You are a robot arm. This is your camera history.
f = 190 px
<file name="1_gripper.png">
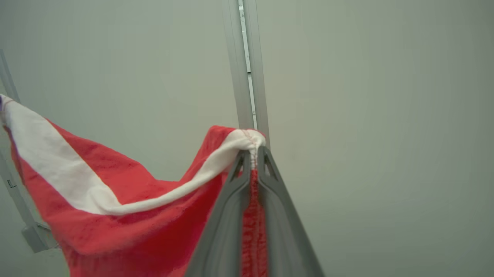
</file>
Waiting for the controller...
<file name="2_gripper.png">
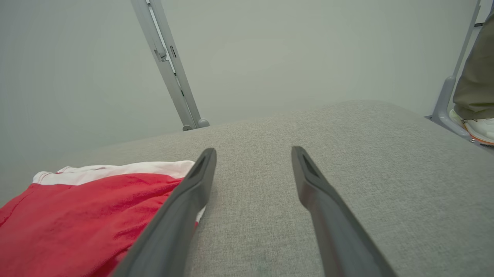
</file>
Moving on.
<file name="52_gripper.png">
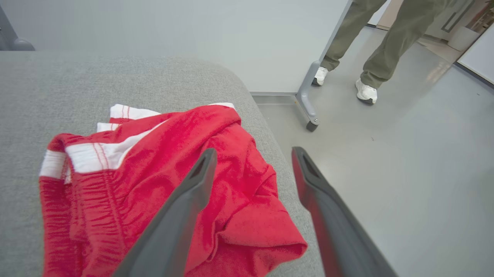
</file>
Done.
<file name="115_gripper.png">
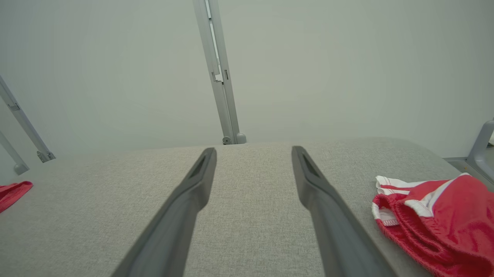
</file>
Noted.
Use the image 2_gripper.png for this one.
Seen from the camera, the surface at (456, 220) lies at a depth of 15.1 cm.
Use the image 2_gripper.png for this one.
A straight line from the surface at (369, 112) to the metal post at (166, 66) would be 57.3 cm long.
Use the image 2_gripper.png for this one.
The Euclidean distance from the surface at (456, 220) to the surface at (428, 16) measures 71.0 cm.
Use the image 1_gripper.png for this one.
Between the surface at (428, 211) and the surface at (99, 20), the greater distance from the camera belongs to the surface at (99, 20).
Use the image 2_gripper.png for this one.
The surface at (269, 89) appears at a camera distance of 65.9 cm.
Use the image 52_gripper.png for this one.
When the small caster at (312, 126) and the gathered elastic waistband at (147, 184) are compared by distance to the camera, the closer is the gathered elastic waistband.
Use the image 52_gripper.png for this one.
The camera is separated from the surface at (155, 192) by 11.7 cm.
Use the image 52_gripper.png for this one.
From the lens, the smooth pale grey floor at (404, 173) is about 85.8 cm away.
